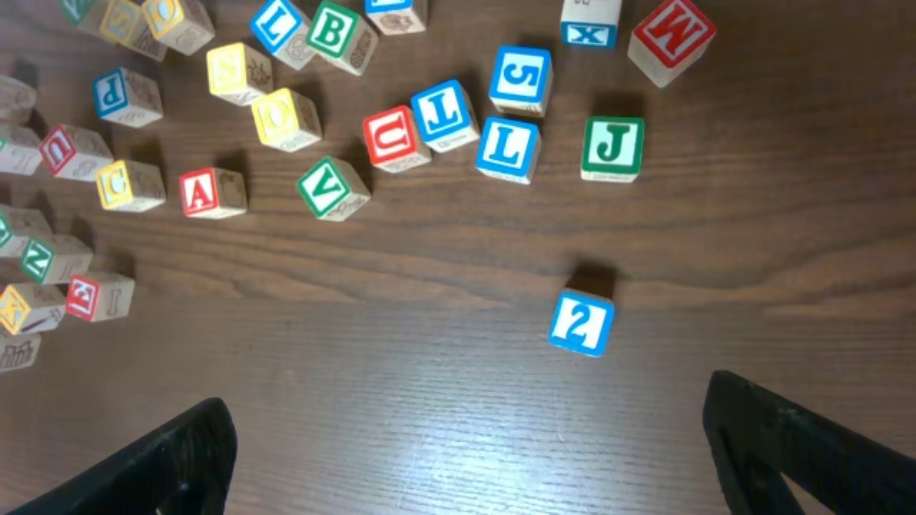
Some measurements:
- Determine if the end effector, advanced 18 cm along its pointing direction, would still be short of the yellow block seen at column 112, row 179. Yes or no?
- yes
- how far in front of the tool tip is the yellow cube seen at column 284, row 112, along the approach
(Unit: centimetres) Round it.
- 24 cm
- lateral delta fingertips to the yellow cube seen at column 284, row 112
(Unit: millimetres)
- left 110 mm
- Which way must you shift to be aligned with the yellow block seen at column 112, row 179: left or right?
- left
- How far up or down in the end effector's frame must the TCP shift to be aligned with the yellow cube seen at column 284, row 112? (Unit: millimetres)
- up 31 mm
